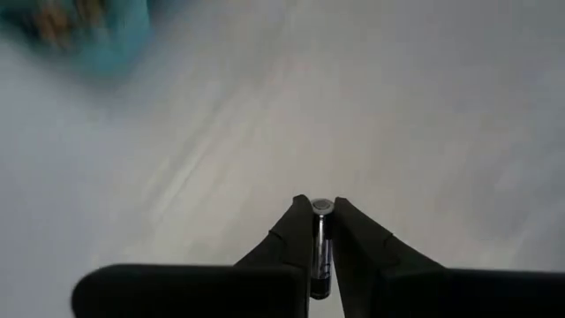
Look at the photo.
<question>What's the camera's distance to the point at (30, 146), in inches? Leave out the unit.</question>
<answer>9.3</answer>
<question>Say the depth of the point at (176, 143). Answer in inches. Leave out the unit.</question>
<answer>10.1</answer>
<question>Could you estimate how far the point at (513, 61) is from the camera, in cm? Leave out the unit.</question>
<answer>34.3</answer>
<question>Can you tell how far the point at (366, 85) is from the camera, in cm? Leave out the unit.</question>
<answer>30.1</answer>
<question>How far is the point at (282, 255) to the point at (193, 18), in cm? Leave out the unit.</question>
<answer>29.6</answer>
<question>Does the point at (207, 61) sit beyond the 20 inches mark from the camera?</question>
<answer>no</answer>
